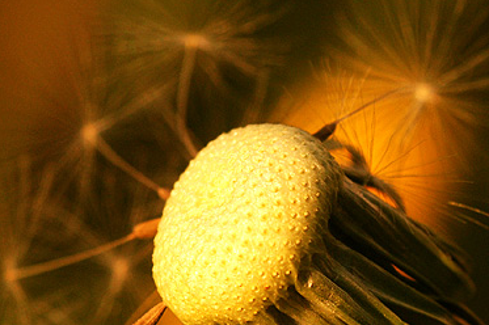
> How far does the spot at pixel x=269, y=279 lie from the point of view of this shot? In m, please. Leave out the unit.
0.052
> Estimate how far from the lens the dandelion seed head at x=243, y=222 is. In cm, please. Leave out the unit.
5.3
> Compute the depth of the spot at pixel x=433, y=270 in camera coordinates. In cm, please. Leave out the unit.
5.7
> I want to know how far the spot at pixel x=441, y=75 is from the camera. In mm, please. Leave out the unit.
84
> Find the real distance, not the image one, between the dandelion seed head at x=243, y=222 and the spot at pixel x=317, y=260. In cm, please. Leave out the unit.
0.5
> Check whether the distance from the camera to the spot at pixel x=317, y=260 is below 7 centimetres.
Yes
